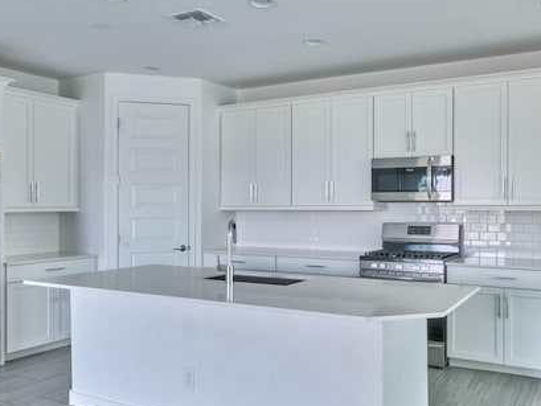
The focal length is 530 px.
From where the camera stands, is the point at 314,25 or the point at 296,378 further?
the point at 314,25

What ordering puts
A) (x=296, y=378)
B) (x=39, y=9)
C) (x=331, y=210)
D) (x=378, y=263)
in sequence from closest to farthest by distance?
(x=296, y=378), (x=39, y=9), (x=378, y=263), (x=331, y=210)

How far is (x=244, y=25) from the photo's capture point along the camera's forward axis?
3.92m

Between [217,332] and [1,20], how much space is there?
2714 mm

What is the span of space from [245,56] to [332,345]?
2.93 m

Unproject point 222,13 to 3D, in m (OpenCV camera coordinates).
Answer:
(-0.32, -1.29, 3.69)

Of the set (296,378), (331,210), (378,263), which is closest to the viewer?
(296,378)

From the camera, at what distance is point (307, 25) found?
3.89 m

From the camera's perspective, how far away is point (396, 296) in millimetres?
2707

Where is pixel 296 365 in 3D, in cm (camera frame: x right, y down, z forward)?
(14, 85, 276)

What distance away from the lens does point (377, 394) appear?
8.25 feet

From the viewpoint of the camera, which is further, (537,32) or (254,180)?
(254,180)

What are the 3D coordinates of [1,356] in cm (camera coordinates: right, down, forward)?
(-227, 131, 474)

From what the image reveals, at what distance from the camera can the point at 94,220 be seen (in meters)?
5.48

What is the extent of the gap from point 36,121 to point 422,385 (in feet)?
13.8

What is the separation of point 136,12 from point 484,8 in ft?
7.66

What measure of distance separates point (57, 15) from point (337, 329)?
113 inches

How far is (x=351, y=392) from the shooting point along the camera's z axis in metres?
2.59

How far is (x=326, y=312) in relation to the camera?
2397 mm

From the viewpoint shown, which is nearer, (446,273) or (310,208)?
(446,273)

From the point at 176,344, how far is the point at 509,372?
2.62m

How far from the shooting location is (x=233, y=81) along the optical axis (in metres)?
5.71

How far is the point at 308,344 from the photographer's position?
273 cm
